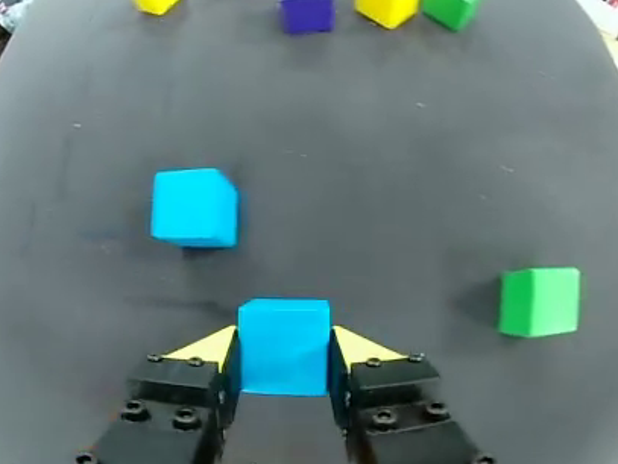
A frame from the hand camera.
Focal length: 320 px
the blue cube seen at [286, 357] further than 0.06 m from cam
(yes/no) Yes.
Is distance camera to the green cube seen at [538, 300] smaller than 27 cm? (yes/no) Yes.
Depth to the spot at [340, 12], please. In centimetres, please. About 17.7 cm.
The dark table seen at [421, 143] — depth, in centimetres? Its depth is about 15.8 cm.
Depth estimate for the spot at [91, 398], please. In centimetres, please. Maybe 14.4 cm.
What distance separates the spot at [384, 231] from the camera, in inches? That's 6.0 in.
